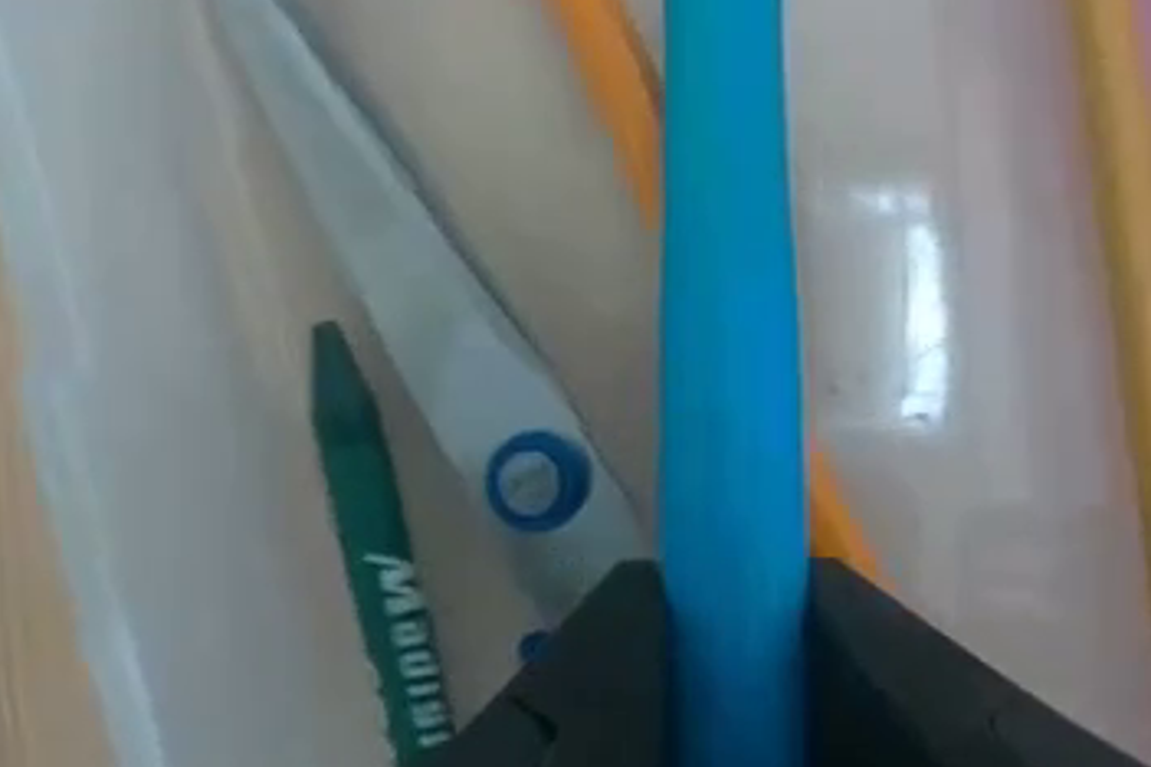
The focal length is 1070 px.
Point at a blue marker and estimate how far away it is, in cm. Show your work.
Position in the image: (732, 522)
Opposite edges: (664, 415), (798, 411)
Span in the image = √((798 - 664)² + (415 - 411)²) = 134 px
Actual span ≈ 1.2 cm
Distance from the camera = focal length · actual span / span in the image = 1070 · 1.2 / 134 = 9.6 cm
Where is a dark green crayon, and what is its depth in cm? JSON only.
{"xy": [398, 630], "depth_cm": 12.1}
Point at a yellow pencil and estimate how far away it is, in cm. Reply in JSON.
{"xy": [618, 70], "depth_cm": 12.3}
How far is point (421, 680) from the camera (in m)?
0.121
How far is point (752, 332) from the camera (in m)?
0.099
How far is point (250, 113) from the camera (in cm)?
13.0
